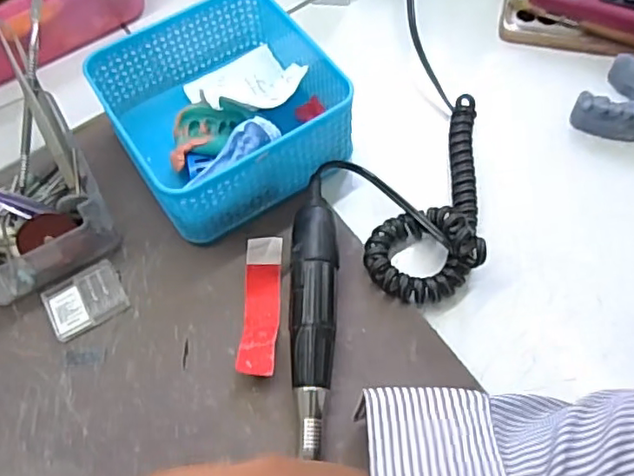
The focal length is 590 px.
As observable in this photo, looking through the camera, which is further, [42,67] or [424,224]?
[42,67]

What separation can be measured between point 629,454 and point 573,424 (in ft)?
0.078

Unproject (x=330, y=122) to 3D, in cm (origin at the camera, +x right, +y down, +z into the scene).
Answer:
(0.8, -6.9, 35.2)

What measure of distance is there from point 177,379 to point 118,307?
2.28 inches

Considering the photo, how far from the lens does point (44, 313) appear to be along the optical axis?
1.155ft

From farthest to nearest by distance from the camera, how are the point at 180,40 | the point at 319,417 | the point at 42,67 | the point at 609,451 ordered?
the point at 42,67, the point at 180,40, the point at 319,417, the point at 609,451

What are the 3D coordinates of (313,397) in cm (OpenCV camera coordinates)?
(-0.2, 8.4, 30.9)

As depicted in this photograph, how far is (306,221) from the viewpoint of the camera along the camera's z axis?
0.348 meters

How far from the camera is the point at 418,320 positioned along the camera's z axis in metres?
0.339

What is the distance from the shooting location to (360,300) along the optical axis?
34.8 cm

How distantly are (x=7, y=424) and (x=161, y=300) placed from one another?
105 millimetres

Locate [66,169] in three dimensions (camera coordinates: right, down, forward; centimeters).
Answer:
(-15.3, -4.2, 35.7)

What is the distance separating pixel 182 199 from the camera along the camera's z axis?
1.065 feet

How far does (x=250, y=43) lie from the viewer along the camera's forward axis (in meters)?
0.431

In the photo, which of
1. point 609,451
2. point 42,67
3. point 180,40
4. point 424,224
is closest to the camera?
point 609,451

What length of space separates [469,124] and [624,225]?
0.115 meters

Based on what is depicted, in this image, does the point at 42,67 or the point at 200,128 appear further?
the point at 42,67

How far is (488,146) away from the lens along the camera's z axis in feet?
1.303

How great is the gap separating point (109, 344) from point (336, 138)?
184mm

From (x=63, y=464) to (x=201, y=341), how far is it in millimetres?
95

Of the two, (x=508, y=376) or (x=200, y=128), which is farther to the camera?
(x=200, y=128)

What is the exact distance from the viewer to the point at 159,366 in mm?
334

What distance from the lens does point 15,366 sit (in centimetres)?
33.9
